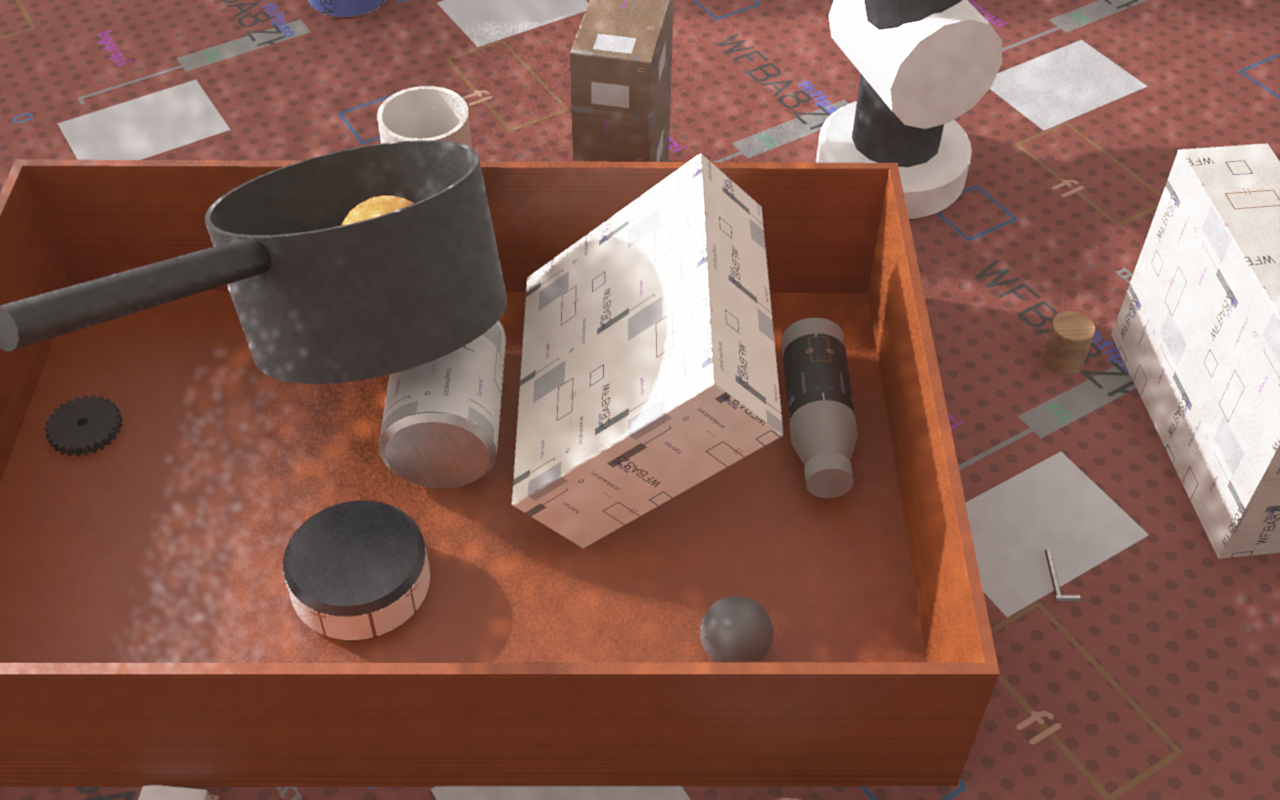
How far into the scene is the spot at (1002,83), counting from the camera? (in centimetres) 123.9 cm
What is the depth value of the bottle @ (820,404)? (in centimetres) 92.6 cm
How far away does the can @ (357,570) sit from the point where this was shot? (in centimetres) 84.5 cm
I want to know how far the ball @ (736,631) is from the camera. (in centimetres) 81.4 cm
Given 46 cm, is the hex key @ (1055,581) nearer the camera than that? no
